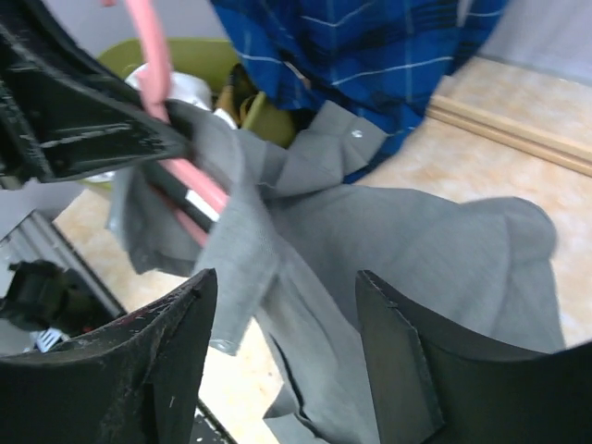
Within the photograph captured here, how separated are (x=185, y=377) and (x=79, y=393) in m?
0.057

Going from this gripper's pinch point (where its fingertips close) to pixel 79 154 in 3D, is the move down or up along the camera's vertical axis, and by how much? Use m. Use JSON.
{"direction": "up", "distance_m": 0.061}

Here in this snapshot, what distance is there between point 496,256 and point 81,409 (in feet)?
1.453

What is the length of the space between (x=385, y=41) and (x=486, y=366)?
1.859 ft

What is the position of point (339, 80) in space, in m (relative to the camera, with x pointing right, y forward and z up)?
(0.069, 0.567, 0.228)

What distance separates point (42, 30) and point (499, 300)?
0.458 meters

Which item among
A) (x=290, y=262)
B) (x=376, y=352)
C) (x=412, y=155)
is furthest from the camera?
(x=412, y=155)

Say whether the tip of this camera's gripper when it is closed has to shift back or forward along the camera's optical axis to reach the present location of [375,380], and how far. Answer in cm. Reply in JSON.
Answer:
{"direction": "back", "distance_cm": 3.3}

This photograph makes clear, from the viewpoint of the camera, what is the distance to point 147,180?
0.940ft

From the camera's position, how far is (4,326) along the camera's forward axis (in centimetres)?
63.0

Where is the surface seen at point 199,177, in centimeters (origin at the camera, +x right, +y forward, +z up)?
(-5.9, 22.1, 2.9)

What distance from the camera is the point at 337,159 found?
52.7 centimetres

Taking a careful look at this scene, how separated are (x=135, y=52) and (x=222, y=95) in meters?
0.250

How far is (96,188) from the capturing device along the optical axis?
519 millimetres

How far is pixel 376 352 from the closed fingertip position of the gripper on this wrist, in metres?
0.051

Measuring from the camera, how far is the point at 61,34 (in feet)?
0.658

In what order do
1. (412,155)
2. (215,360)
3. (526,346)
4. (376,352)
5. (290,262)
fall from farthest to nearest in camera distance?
(412,155), (215,360), (526,346), (290,262), (376,352)

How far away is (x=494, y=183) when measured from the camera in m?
0.510

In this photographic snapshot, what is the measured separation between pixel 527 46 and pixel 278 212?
49.6 cm

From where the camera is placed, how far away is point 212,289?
0.144 metres

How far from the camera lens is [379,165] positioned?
568 millimetres

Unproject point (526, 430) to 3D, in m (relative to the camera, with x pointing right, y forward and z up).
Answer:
(0.032, 0.049, -0.028)

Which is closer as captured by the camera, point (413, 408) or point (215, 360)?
point (413, 408)

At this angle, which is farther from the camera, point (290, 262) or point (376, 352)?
point (290, 262)

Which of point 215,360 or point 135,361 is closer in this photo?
point 135,361

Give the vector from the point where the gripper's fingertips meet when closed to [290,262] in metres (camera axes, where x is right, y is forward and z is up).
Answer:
(0.001, 0.036, 0.001)

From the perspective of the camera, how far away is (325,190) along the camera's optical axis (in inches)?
20.02
